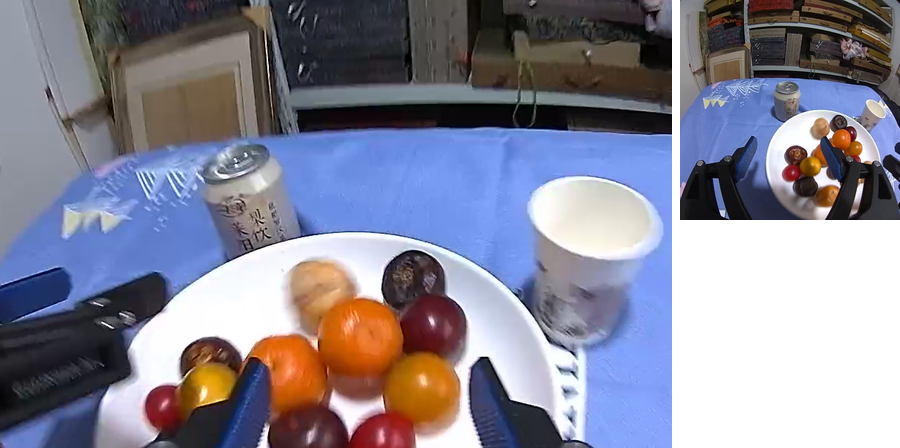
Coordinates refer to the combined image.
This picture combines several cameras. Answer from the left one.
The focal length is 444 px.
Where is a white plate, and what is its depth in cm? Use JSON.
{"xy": [239, 280], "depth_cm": 29.9}
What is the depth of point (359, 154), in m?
0.45
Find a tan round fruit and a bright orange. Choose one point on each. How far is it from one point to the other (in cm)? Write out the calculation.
Tan round fruit: at (318, 284), depth: about 27.1 cm
Bright orange: at (360, 338), depth: about 21.8 cm
Gap across the image: about 3.6 cm
Depth gap = 27.1 - 21.8 = 5.3 cm
Straight-line distance = sqrt(gap across the image^2 + depth gap^2) = sqrt(3.6^2 + 5.3^2) = 6.4 cm
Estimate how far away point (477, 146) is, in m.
0.43
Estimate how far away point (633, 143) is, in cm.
40.8
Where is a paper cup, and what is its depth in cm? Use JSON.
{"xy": [590, 253], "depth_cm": 19.5}
